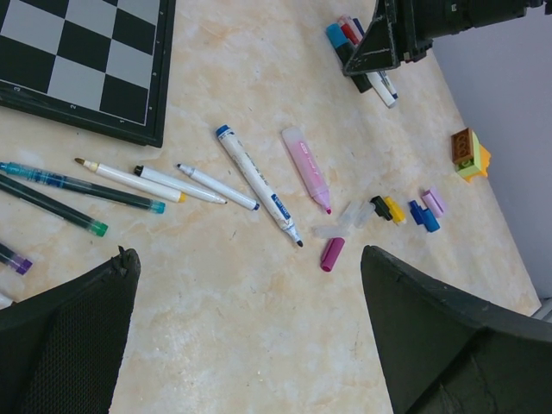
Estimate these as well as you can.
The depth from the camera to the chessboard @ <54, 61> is 26 cm.
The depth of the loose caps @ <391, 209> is 48 cm.
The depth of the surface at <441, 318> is 9 cm.
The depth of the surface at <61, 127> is 27 cm.
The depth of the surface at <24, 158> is 25 cm.
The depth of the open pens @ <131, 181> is 28 cm.
